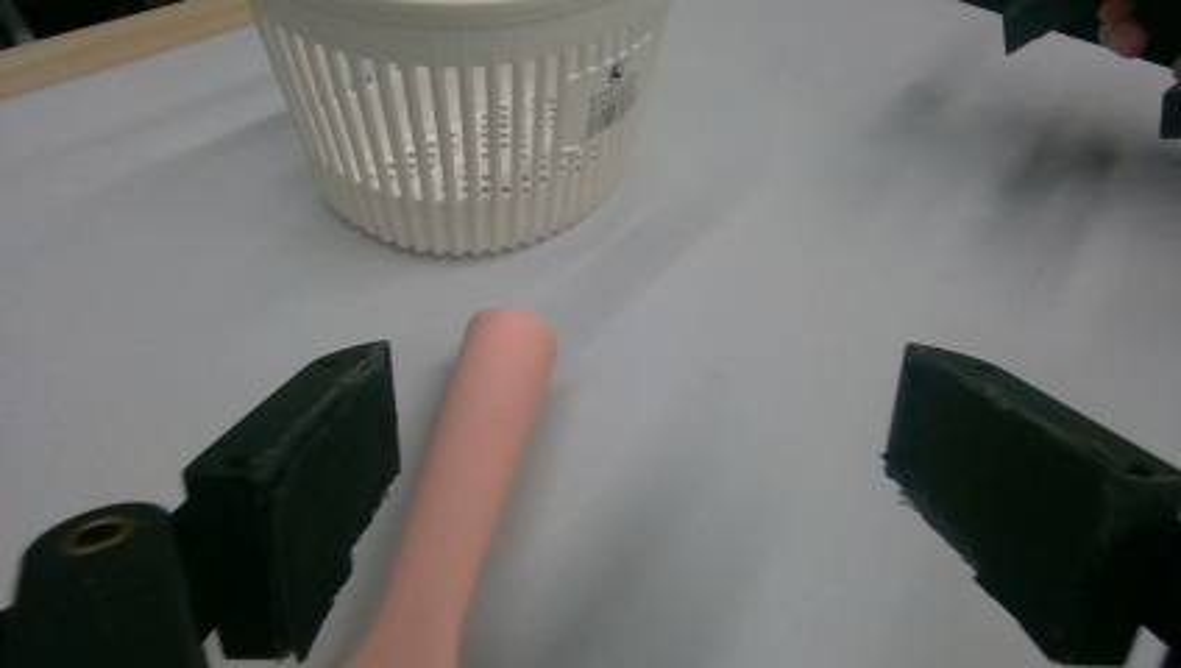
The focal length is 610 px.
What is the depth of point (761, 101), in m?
0.34
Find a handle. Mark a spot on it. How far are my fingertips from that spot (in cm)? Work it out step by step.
Where the fingertips would meet: at (642, 374), depth ≈ 11.4 cm
Handle: at (483, 457), depth ≈ 16.5 cm
Forward = object depth − fingertip depth = 16.5 − 11.4 = 5.1 cm
Right of the fingertips ≈ -3.9 cm
Down from the fingertips ≈ 2.6 cm
Total distance = √(forward² + right² + down²) = √(5.1² + (-3.9)² + 2.6²) = 6.9 cm
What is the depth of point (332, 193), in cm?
23.9
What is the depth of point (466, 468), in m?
0.16
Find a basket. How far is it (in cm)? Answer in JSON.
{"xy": [460, 126], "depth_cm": 20.1}
